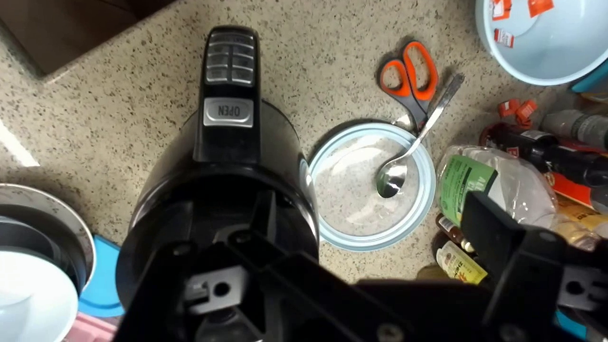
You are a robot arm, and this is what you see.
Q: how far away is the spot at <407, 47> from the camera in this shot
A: Roughly 0.427 m.
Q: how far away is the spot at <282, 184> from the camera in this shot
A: Roughly 0.218 m.
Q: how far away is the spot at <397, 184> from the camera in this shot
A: Roughly 0.473 m.
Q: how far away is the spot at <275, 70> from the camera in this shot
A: Roughly 0.425 m.
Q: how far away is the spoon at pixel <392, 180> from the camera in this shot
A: Roughly 0.470 m.
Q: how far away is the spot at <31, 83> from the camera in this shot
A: Roughly 0.389 m.
